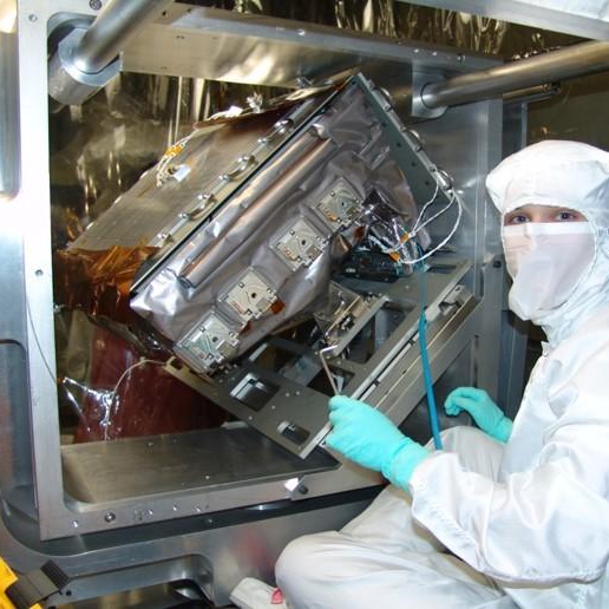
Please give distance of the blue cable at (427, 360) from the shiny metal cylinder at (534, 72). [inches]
23.0 in
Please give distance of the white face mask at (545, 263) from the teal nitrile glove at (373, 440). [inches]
15.9 in
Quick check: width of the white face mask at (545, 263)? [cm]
17.4 cm
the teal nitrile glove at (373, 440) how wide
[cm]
9.1 cm
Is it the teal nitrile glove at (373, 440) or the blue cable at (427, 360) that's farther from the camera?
the blue cable
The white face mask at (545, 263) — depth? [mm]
1733 mm
